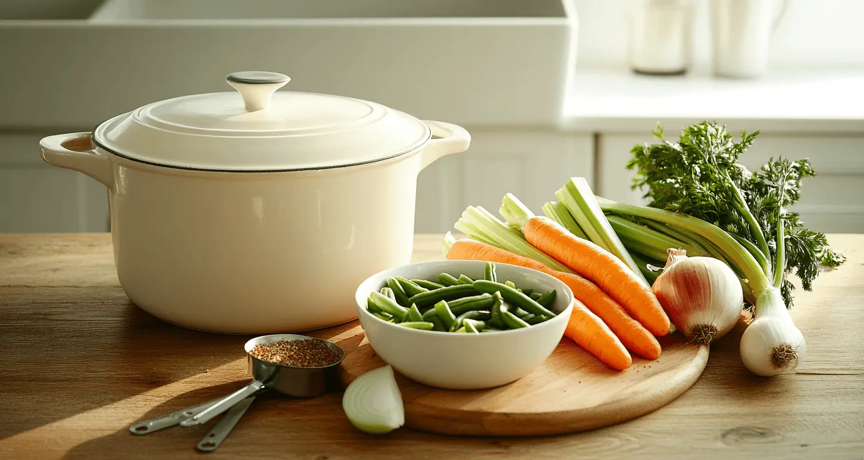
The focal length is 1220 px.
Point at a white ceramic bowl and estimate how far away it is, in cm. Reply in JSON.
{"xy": [466, 348], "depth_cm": 81.1}
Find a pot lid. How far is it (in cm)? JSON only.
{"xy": [262, 129], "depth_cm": 89.0}
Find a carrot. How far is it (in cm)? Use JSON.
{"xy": [579, 292], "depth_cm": 96.3}
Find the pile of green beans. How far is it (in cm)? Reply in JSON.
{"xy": [459, 303], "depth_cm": 86.4}
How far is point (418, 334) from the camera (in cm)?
81.0
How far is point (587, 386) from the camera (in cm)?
85.6
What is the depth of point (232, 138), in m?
0.873
